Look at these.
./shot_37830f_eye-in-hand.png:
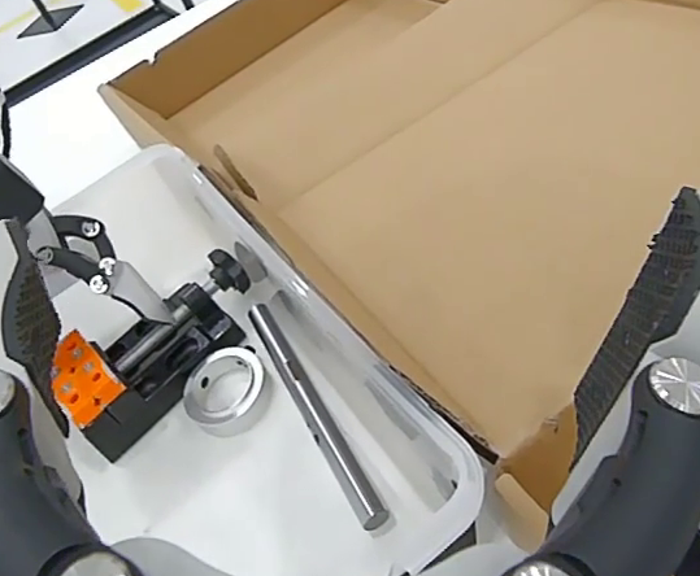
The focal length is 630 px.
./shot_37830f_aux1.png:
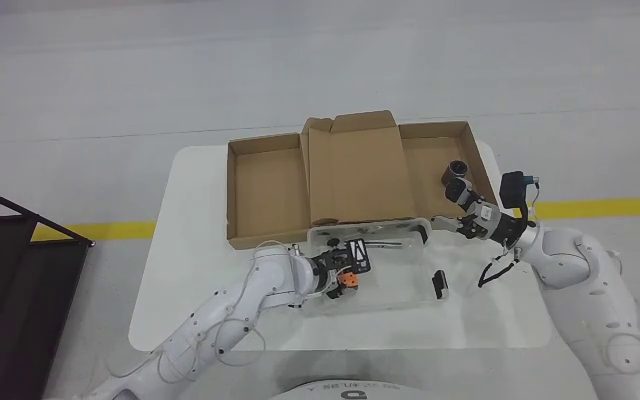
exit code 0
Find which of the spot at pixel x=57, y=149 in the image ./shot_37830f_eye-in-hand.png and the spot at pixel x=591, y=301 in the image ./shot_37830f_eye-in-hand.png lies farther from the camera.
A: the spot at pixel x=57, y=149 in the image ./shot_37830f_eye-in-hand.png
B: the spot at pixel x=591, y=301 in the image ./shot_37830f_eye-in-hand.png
A
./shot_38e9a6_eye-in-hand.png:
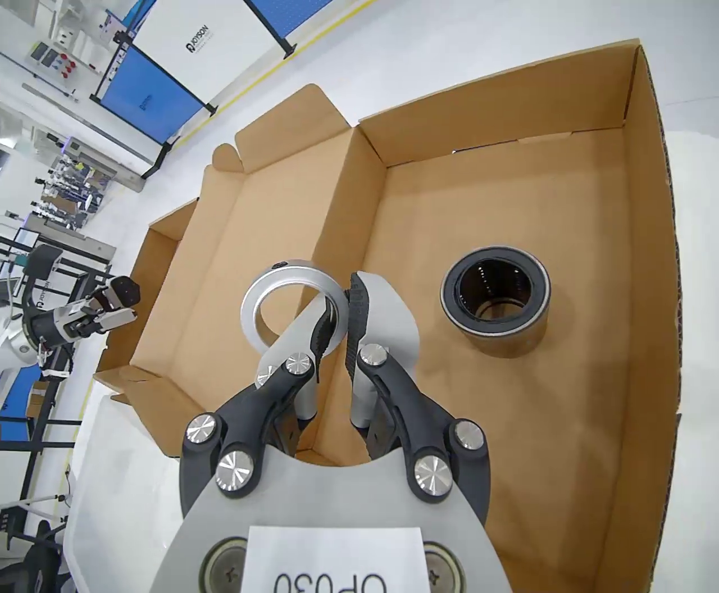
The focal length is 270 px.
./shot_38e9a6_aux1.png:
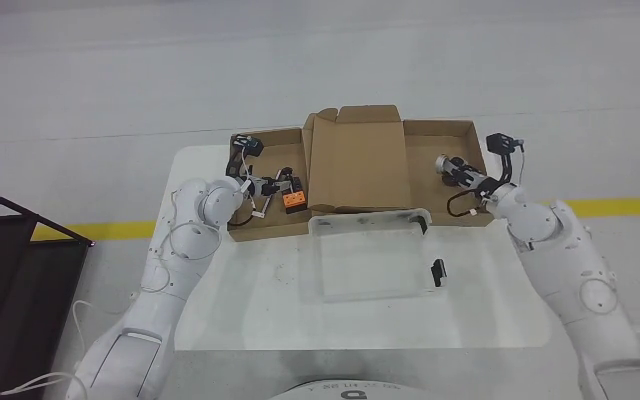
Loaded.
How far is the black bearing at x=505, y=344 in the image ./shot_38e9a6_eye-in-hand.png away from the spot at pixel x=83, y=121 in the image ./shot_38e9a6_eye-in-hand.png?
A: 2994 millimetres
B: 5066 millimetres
B
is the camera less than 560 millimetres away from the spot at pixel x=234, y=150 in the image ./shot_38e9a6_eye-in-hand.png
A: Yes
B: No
A
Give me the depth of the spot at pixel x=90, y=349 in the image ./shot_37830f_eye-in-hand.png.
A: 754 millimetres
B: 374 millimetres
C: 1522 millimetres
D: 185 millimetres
B
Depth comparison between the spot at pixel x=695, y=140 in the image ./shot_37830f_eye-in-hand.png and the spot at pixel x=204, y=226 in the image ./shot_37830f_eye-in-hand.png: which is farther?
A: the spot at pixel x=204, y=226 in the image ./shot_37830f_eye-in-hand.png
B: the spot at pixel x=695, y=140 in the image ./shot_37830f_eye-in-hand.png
A
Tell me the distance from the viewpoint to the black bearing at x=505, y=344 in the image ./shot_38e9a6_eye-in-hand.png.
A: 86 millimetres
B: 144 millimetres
B
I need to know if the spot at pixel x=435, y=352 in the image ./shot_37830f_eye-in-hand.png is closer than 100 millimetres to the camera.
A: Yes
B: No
B
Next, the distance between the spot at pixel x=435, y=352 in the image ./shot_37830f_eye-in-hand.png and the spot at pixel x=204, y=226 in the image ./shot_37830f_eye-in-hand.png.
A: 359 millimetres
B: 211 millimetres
B
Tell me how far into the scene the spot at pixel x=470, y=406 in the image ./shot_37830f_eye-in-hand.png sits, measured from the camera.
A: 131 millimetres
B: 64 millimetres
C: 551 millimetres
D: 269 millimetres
D
